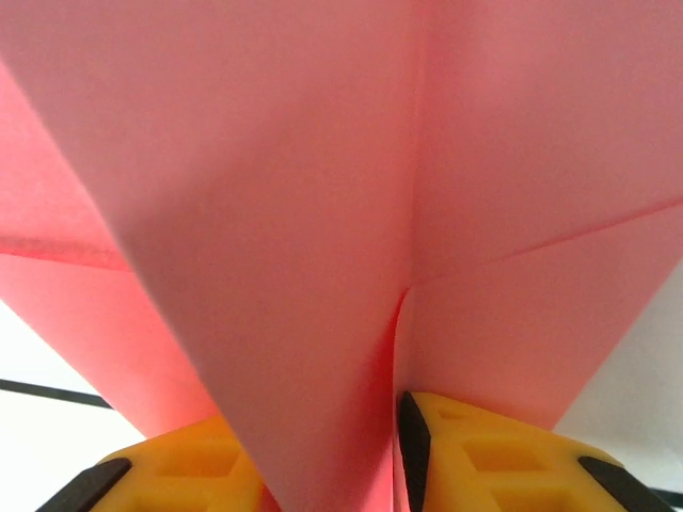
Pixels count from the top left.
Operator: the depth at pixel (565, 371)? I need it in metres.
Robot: 0.08
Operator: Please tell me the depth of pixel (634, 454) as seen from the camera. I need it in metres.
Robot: 0.08
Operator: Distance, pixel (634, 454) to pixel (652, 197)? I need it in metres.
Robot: 0.05
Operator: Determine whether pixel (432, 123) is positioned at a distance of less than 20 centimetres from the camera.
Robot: yep
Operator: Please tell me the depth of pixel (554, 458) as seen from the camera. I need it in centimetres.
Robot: 6
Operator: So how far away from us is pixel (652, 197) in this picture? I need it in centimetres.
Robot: 7
